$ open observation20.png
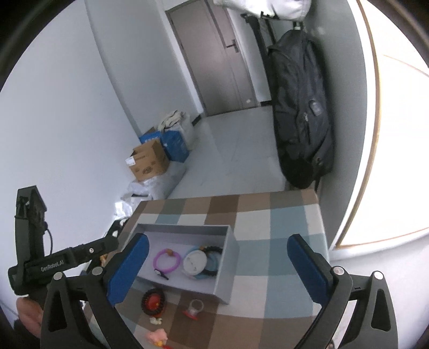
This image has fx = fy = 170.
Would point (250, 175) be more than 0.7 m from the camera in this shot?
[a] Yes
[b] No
a
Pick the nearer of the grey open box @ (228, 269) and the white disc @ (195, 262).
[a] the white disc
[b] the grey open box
b
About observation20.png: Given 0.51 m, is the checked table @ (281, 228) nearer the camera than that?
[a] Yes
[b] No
a
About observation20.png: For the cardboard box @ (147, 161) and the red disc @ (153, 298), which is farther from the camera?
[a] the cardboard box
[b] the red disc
a
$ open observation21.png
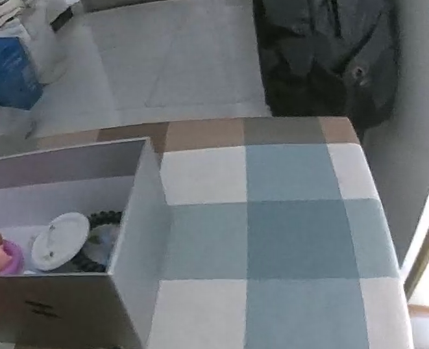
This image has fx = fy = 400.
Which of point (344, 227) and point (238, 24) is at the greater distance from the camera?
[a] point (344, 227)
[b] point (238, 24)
b
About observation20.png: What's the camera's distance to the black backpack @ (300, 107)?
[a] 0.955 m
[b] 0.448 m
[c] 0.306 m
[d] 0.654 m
c
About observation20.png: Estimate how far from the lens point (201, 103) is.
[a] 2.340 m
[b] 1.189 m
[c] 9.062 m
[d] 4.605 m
a
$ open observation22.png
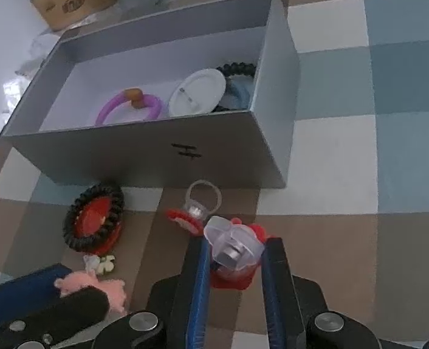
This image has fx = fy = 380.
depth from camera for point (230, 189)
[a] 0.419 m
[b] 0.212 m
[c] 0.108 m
b
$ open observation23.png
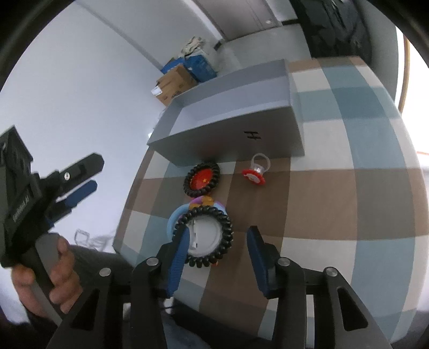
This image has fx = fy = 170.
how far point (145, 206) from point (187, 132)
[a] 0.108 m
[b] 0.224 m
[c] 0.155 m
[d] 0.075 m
c
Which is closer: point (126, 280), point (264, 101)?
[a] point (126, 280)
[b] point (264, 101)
a
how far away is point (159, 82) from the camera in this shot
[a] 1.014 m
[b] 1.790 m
a
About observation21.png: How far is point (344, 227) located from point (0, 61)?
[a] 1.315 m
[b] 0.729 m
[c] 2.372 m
a
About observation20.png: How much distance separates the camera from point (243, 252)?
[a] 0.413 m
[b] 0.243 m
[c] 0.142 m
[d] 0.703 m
b
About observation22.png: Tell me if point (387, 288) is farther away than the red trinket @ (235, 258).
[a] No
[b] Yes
b
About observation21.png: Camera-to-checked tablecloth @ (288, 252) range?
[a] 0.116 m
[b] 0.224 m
b
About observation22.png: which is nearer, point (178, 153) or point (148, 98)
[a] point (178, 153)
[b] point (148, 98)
a
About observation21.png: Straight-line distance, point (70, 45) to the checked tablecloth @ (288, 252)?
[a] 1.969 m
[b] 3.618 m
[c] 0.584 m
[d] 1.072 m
a
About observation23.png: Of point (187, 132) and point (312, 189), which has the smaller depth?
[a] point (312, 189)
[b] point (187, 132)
a
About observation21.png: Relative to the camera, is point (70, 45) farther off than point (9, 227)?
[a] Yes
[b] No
a
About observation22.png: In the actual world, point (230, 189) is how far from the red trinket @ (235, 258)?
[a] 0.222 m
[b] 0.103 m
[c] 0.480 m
b
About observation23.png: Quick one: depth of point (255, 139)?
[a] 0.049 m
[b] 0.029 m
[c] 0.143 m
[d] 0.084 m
c
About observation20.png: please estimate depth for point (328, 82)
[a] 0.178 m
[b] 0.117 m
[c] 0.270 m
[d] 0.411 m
c
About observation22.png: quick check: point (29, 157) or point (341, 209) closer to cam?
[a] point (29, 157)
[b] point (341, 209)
b
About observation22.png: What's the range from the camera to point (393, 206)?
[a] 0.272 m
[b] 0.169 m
b
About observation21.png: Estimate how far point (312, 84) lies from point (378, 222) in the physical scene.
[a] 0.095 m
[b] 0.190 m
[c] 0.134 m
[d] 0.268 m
d
